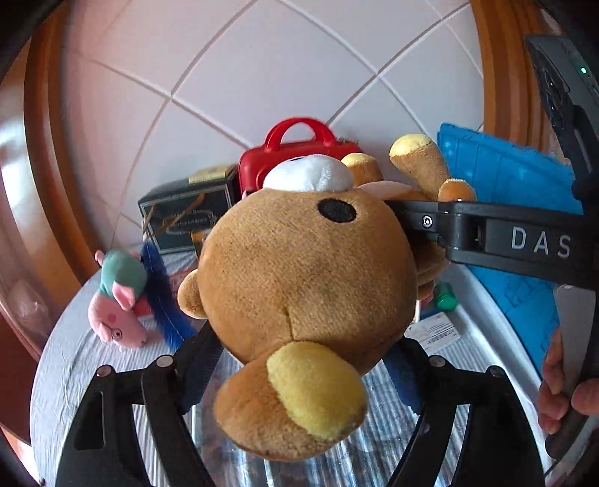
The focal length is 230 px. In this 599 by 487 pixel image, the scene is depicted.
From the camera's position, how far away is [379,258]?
74 mm

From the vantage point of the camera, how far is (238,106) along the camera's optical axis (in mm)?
511

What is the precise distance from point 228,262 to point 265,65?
2.074 feet

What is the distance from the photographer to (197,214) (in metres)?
0.527

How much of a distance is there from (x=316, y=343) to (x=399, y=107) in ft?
2.435

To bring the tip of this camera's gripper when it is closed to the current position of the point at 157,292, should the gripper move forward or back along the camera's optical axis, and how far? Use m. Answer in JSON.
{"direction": "forward", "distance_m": 0.240}

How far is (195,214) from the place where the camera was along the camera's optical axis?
527mm

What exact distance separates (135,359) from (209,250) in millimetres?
406

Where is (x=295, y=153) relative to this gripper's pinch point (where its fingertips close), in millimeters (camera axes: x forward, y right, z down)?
(327, -7, -247)

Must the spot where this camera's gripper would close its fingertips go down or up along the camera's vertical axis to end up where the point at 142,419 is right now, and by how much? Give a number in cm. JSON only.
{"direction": "down", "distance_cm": 21.9}

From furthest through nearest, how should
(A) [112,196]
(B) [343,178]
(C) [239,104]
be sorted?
(A) [112,196] → (C) [239,104] → (B) [343,178]

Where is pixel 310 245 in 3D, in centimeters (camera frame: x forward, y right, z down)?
(7.1, 0.4, -0.3)

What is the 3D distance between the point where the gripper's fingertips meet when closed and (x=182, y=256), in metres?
0.548

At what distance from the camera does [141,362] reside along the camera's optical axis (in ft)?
1.011

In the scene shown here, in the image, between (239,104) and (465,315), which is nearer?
(465,315)

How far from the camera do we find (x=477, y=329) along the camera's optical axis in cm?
29.5

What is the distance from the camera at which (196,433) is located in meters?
0.217

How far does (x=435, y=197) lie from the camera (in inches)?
4.57

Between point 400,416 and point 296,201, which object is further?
point 400,416

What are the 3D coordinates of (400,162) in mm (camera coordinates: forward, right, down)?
(119, 60, -53)

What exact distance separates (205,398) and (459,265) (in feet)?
1.851

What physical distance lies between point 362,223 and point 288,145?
46.6 centimetres

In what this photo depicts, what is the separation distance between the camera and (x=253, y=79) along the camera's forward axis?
1.555 ft

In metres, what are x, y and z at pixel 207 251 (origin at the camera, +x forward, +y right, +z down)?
(0.079, -0.033, -0.001)

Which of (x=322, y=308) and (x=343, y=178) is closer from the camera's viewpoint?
(x=322, y=308)

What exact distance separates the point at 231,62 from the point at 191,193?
0.376 m

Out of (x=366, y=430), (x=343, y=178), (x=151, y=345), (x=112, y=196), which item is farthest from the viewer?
(x=112, y=196)
